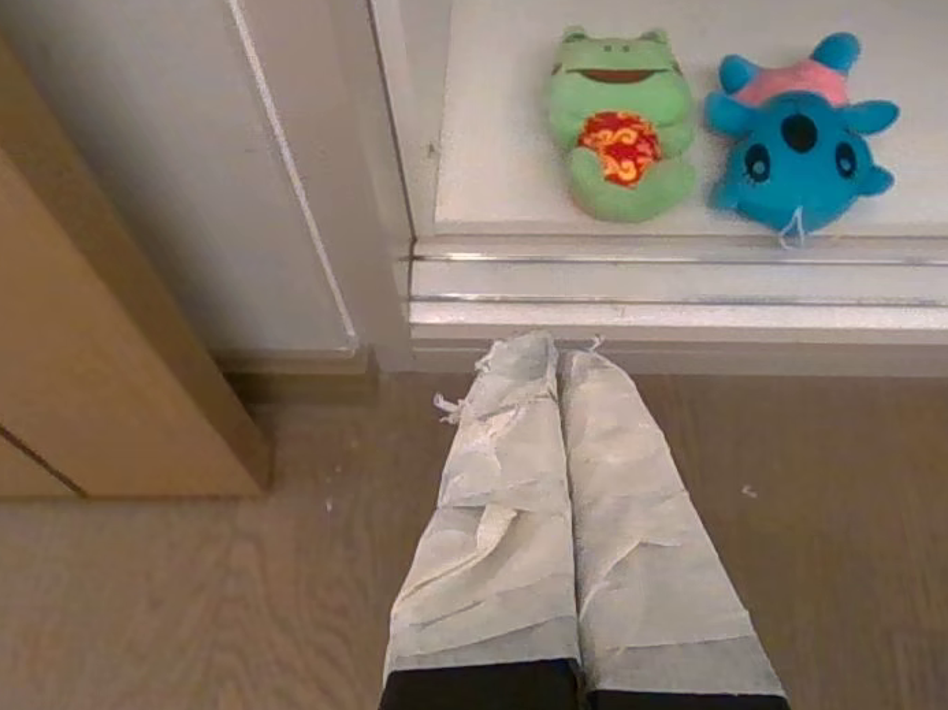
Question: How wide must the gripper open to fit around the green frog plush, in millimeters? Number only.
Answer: 126

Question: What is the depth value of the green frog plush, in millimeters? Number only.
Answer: 751

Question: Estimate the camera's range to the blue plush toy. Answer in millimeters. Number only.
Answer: 706

